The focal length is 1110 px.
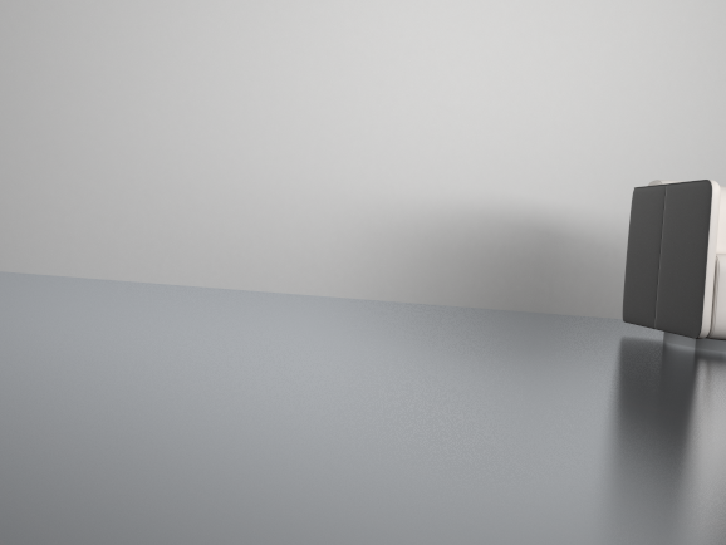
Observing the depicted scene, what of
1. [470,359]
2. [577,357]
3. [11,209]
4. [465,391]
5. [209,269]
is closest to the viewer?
[465,391]

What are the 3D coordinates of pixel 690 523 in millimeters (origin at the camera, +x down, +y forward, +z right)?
(274, 1243, 360)

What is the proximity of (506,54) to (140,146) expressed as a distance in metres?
2.12

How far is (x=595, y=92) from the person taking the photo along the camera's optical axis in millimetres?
6273

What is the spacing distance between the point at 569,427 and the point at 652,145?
16.3 ft

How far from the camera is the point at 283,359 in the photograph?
97.0 inches

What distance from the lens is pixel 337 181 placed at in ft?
17.9

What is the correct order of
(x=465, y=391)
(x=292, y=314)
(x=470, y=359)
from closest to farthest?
(x=465, y=391) < (x=470, y=359) < (x=292, y=314)

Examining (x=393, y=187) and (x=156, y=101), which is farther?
(x=393, y=187)

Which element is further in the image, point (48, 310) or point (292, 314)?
point (292, 314)

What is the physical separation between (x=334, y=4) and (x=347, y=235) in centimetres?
114

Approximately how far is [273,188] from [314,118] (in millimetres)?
405

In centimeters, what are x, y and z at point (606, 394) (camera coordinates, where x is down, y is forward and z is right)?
(26, 242, 53)

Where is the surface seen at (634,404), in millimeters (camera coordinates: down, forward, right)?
(270, 2291, 558)

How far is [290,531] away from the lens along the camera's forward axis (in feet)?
3.44

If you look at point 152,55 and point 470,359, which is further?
point 152,55

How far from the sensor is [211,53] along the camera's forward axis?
16.6ft

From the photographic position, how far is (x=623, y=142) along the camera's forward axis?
6.41 metres

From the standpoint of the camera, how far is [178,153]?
16.5ft

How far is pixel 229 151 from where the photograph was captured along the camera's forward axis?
5143 millimetres

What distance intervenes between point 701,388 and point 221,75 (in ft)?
9.86

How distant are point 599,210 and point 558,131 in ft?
1.80

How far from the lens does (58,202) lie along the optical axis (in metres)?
4.77
